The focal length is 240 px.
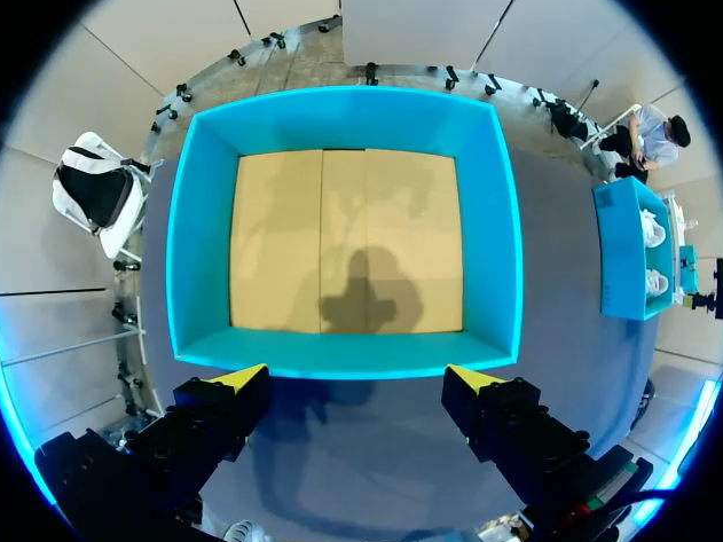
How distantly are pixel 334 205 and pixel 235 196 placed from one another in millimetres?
164

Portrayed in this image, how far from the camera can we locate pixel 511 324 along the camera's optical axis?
0.213 metres

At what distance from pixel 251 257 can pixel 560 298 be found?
0.557 m

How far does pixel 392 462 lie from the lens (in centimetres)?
33.8

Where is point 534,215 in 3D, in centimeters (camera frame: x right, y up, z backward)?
(31.6, 10.3, -35.3)

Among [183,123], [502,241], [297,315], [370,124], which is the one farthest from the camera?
[183,123]

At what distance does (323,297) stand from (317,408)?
183 mm

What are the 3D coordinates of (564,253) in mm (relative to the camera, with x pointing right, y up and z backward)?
(400, 37, -354)

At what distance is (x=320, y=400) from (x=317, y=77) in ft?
5.212

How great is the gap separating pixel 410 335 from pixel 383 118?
29.4cm

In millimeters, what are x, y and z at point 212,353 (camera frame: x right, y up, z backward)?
(-161, -88, -216)

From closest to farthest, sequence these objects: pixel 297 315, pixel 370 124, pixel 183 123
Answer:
pixel 370 124, pixel 297 315, pixel 183 123

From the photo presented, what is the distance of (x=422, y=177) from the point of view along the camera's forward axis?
344 millimetres

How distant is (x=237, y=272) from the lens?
0.336m

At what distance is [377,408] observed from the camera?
34.0cm

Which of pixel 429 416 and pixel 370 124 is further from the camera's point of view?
pixel 429 416

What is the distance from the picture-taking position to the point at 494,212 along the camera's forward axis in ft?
0.816

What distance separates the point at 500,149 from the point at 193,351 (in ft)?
1.344

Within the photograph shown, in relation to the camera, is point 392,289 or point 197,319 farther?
point 392,289

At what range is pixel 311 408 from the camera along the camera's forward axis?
1.109 feet

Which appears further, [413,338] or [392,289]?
[392,289]

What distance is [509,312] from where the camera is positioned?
0.220 m

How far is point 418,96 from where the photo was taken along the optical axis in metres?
0.216
